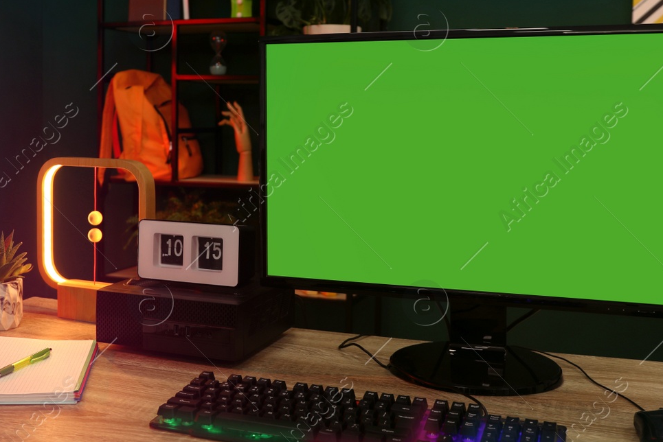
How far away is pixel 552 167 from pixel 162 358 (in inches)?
26.5

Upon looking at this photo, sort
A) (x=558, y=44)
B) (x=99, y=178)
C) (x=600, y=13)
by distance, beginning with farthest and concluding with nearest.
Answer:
(x=600, y=13) > (x=99, y=178) > (x=558, y=44)

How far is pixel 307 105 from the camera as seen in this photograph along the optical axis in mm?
1182

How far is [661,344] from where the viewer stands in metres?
2.83

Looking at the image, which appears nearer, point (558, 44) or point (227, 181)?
point (558, 44)

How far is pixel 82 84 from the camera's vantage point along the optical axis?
3.45 meters

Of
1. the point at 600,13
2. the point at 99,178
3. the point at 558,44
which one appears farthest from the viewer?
the point at 600,13

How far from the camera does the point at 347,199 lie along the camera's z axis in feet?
3.87

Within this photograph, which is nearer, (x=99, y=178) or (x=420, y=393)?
(x=420, y=393)

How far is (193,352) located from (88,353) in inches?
6.6

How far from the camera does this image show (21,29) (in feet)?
10.9

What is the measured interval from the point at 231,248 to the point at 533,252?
0.47 meters

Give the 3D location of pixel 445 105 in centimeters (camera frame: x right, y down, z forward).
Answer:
(17, -18, 112)

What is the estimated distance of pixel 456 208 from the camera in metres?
1.14

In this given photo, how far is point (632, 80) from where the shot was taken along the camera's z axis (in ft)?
3.45

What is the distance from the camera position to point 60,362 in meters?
1.14

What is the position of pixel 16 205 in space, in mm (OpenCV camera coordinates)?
(-1452, -70, 3344)

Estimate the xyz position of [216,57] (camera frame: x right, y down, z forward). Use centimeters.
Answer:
(-47, -67, 297)

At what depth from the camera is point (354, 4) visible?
2.60 m

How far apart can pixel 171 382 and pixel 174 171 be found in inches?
77.1

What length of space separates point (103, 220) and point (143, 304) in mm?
336

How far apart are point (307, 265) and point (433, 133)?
29 cm
